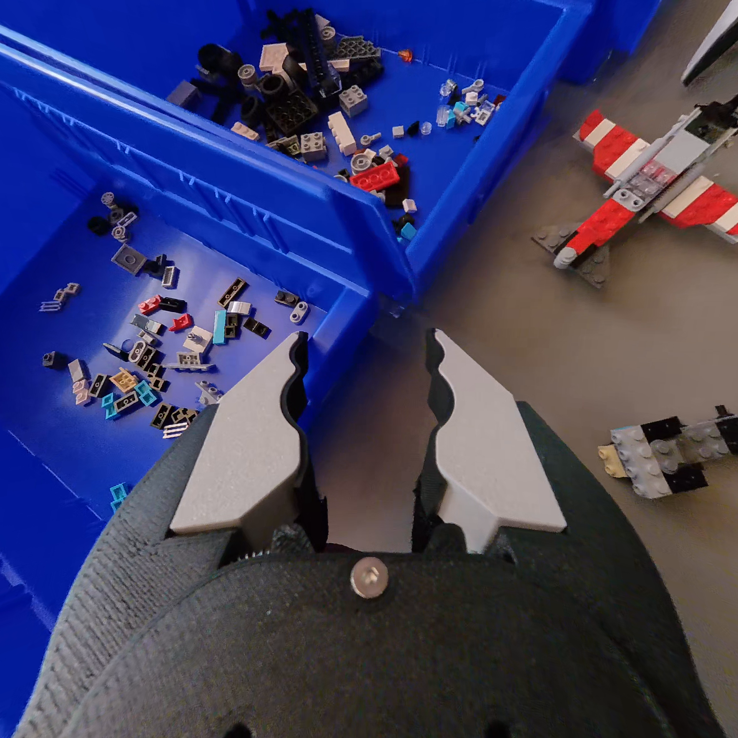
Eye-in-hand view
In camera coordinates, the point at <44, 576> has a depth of 0.141 m.
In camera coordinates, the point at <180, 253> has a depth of 0.231 m.
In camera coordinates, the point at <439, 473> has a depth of 0.072 m.
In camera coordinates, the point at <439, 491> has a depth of 0.071 m.
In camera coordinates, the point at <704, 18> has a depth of 0.231 m.
